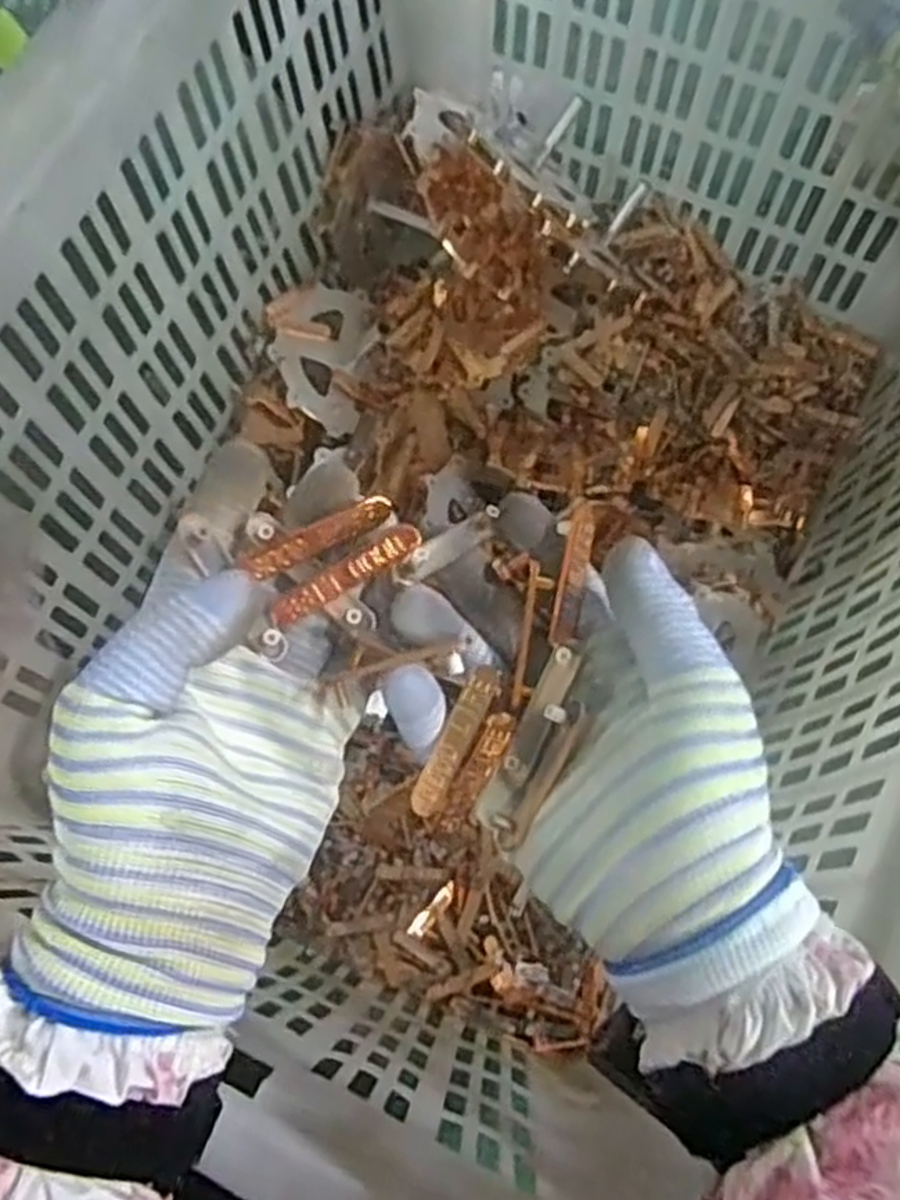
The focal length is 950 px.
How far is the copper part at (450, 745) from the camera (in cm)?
32.9
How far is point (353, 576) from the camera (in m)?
0.322
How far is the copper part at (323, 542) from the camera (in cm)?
32.4
